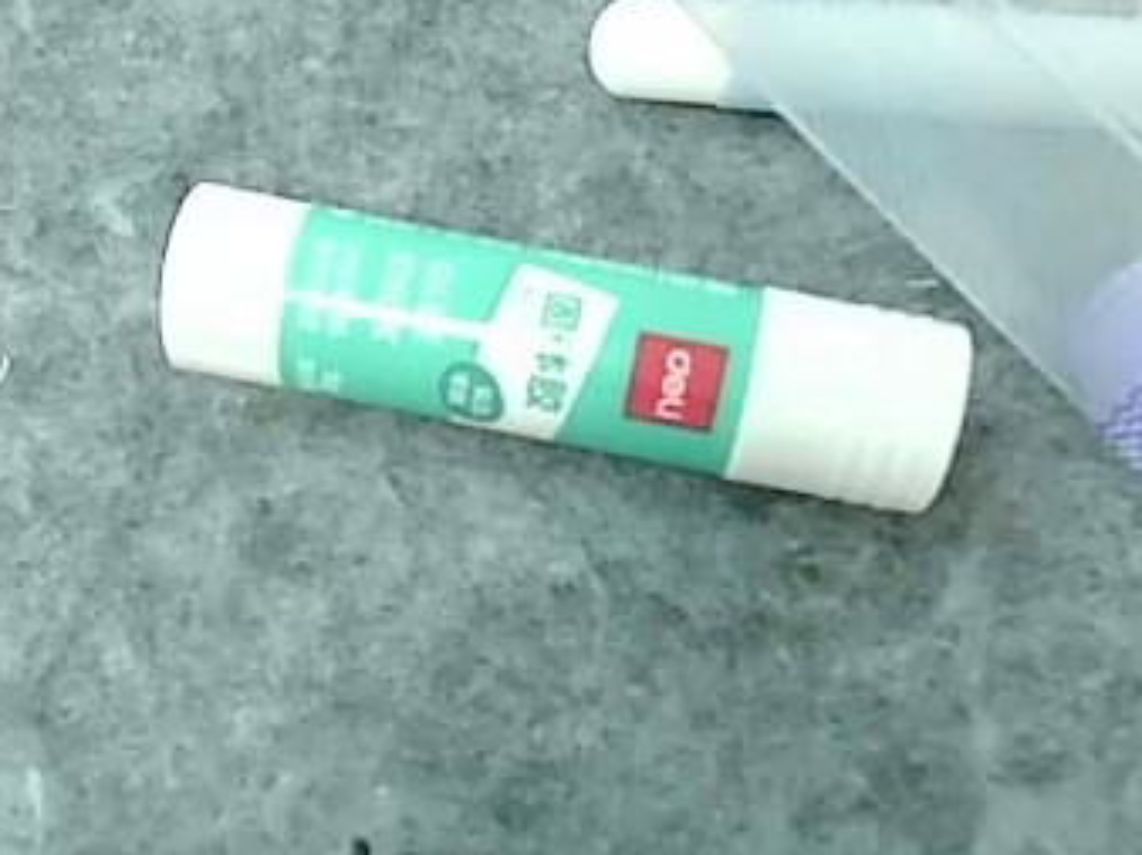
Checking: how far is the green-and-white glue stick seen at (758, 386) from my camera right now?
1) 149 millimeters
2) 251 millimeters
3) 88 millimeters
1) 149 millimeters
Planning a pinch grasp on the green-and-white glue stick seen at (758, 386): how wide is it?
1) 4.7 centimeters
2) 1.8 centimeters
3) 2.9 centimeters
2) 1.8 centimeters
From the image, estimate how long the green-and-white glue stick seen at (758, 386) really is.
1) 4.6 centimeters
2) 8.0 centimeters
2) 8.0 centimeters
